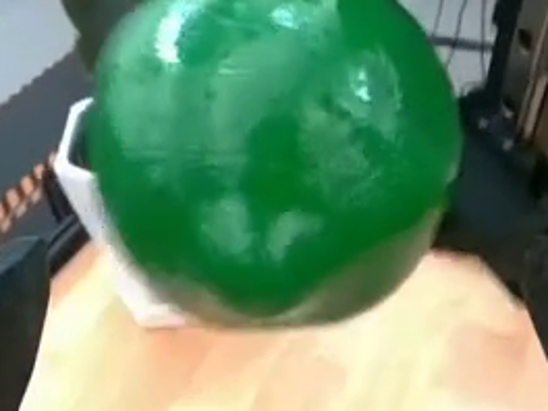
Of the spot at pixel (428, 351) and the spot at pixel (40, 156), the camera is closer to the spot at pixel (428, 351).
Of the spot at pixel (11, 117) and the spot at pixel (171, 65), the camera is closer to the spot at pixel (171, 65).
Of the spot at pixel (181, 370) and the spot at pixel (7, 165), the camera is closer to the spot at pixel (181, 370).
In camera coordinates, the spot at pixel (466, 32) has a depth of 7.9 feet.
